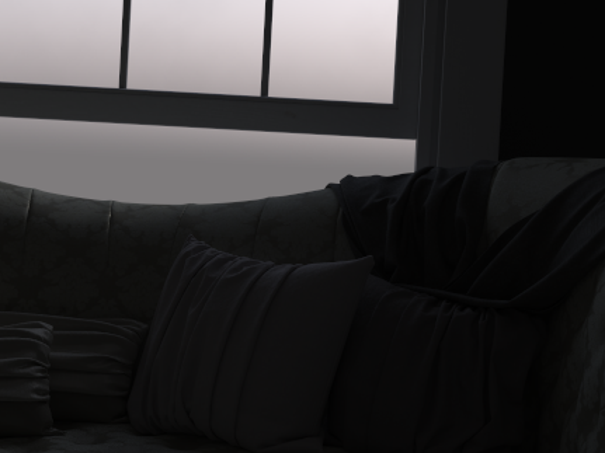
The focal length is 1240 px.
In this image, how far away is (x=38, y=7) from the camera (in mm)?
3790

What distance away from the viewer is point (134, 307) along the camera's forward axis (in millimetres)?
3124

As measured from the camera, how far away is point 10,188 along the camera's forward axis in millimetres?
3309

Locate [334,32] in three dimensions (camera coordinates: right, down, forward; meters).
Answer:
(0.10, -0.59, 3.76)

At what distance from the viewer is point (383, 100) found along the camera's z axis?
3.76m

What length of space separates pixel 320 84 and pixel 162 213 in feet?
2.50

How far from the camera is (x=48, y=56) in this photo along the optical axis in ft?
12.4

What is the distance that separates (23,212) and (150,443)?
2.64 feet

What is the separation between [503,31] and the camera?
11.9 ft

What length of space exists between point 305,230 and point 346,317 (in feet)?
1.38

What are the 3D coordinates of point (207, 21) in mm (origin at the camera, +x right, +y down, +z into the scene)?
(-287, -620, 3773)

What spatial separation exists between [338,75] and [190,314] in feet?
3.88

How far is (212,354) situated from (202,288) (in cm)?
19

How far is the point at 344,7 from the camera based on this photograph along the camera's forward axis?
12.3 feet

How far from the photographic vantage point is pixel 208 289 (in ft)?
9.41

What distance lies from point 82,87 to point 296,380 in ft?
4.75

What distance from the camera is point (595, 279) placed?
101 inches

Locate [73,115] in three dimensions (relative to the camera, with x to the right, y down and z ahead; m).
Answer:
(-0.68, -0.33, 3.77)
